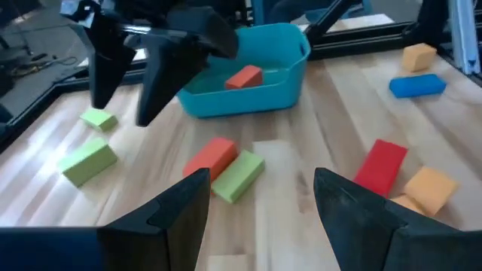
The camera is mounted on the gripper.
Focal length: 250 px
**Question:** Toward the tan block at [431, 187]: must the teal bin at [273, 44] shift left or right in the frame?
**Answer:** right

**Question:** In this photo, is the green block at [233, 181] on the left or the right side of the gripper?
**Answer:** left

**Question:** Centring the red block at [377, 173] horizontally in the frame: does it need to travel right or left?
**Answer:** left

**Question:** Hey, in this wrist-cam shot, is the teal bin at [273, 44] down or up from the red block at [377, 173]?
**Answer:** up

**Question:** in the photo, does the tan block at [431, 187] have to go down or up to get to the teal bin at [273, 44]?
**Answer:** up

